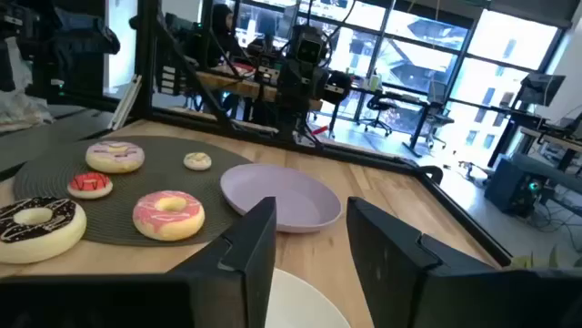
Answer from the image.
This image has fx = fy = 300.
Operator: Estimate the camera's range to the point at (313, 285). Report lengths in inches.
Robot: Approximately 13.3 in.
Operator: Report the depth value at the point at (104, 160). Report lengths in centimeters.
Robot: Approximately 43.9 cm.
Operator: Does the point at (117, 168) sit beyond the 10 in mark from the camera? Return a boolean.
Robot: True
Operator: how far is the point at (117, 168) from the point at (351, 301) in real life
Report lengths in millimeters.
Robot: Approximately 379 mm.
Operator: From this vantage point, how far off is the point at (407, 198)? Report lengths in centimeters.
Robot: Approximately 64.8 cm.
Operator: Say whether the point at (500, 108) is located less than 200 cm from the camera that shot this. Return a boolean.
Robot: False
